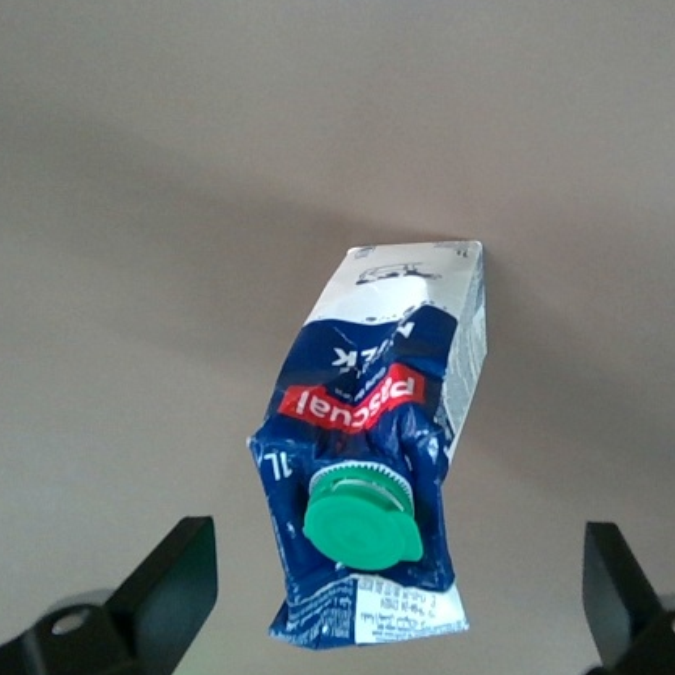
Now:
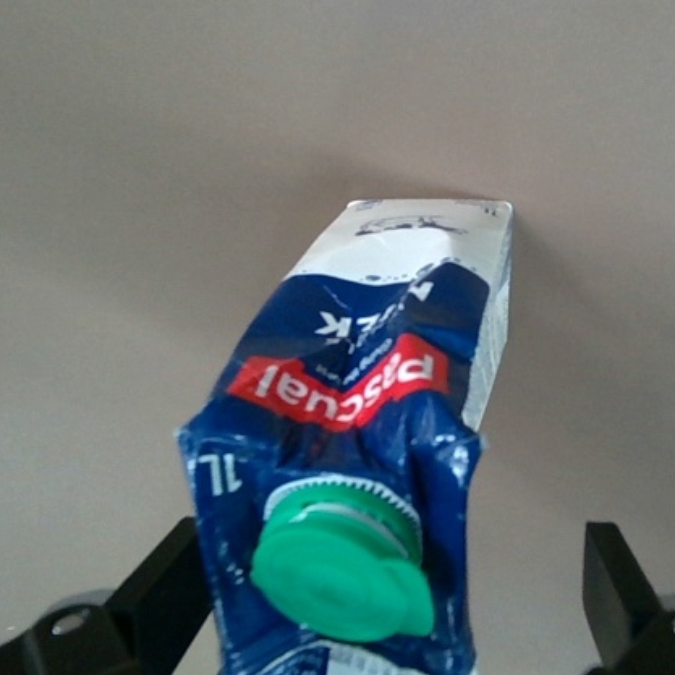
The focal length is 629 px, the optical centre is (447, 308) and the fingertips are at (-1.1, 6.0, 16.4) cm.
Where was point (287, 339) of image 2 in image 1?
[312, 371]
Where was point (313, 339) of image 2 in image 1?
[330, 369]
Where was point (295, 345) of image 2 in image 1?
[319, 375]
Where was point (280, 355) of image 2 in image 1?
[309, 383]
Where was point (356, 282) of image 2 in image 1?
[359, 323]
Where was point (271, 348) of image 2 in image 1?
[302, 379]
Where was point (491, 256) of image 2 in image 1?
[460, 295]
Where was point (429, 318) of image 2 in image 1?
[411, 350]
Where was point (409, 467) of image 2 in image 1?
[401, 452]
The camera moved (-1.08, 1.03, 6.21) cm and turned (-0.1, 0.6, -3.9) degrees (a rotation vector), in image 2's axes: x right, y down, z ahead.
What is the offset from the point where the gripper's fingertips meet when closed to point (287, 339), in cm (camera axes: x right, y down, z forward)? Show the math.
Same point in image 1: (312, 371)
Lens distortion: small
Corrected for the turn = (312, 371) rotated by (0.1, -0.6, 3.9) degrees = (301, 360)
Parallax in y = 360 - 339 = 21 px
Pixels from centre = 360 - 308 = 52 px
Depth = (focal length × move down - pixels from centre × move ahead) / parallax = (629 × 1.03 - 52 × 6.21) / 21 = (647.87 - 322.92) / 21 = 324.95 / 21 = 15.5 cm
Right of the camera = (x - centre x) × depth / focal length = (287 - 447) × 15.5 / 629 = -3.9 cm
Down from the camera = (y - centre y) × depth / focal length = (339 - 308) × 15.5 / 629 = 0.8 cm
From the fingertips = (right, down, depth) - fingertips = (-3.9, 0.8, 15.5) - (-1.1, 6.0, 16.4) = (-2.8, -5.2, -0.9) cm
If I closed now, would that point be between the fingertips? no
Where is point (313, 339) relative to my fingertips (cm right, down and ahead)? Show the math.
Same point in image 1: (330, 369)
Lens distortion: small
Corrected for the turn = (330, 369) rotated by (0.1, -0.6, 3.9) degrees = (319, 360)
Parallax in y = 360 - 339 = 21 px
Pixels from centre = 360 - 308 = 52 px
Depth = (focal length × move down - pixels from centre × move ahead) / parallax = (629 × 1.03 - 52 × 6.21) / 21 = (647.87 - 322.92) / 21 = 324.95 / 21 = 15.5 cm
Right of the camera = (x - centre x) × depth / focal length = (313 - 447) × 15.5 / 629 = -3.3 cm
Down from the camera = (y - centre y) × depth / focal length = (339 - 308) × 15.5 / 629 = 0.8 cm
From the fingertips = (right, down, depth) - fingertips = (-3.3, 0.8, 15.5) - (-1.1, 6.0, 16.4) = (-2.2, -5.2, -0.9) cm
If I closed now, would that point be between the fingertips? no
